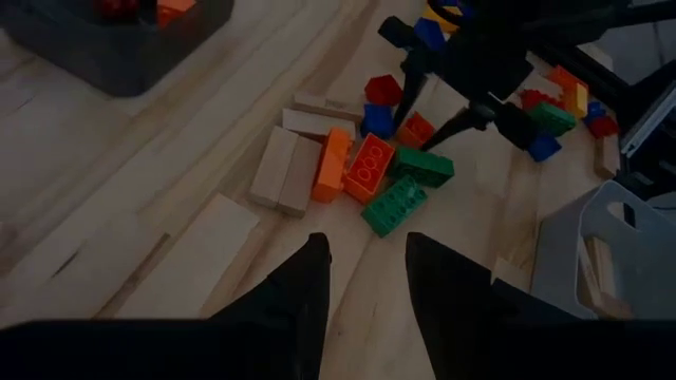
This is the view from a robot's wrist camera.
> For a person facing the camera, which one is on their right, the tan wooden block @ <273, 168> or the green brick @ <393, 206>?
the tan wooden block
> When the wrist drifts left in the image from above the green brick @ <393, 206>, is it going toward or away from the tan wooden block @ <273, 168>?
toward
